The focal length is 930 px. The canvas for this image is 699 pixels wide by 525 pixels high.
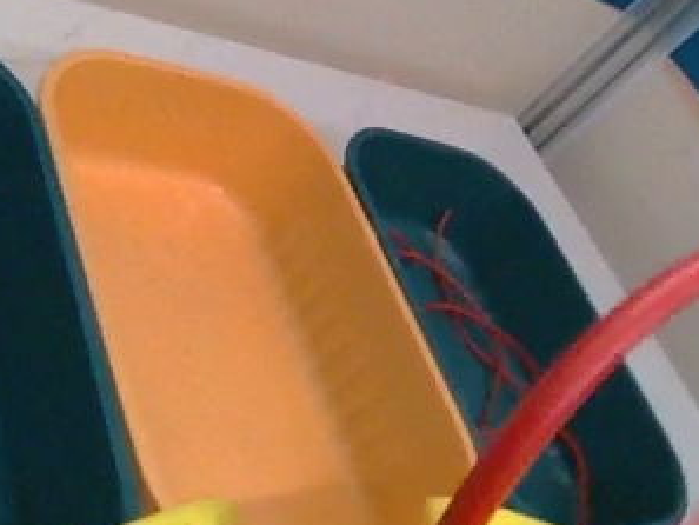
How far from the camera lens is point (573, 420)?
0.542 meters

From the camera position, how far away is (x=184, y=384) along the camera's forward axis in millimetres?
401

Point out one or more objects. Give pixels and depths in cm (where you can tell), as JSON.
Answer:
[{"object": "orange bin", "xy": [220, 297], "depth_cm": 44.7}, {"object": "red cable", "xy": [620, 333]}]

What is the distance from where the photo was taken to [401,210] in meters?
0.577

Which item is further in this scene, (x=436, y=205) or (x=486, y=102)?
(x=486, y=102)

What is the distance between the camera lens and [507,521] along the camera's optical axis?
86 millimetres

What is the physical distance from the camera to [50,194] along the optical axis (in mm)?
329

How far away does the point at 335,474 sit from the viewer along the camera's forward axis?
1.392 ft

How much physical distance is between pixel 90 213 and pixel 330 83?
0.918 ft

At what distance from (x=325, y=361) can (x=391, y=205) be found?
0.494 ft

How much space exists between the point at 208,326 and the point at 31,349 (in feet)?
0.391

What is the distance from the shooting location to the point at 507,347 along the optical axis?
574 mm

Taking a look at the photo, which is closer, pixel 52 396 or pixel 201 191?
pixel 52 396

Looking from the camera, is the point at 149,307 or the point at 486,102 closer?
the point at 149,307

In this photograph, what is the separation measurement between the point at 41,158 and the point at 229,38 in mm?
316

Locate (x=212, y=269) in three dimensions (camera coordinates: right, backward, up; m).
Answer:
(-0.067, -0.455, -0.003)

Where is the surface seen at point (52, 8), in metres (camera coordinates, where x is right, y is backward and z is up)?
(-0.166, -0.504, 0.143)

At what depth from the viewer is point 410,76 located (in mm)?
753
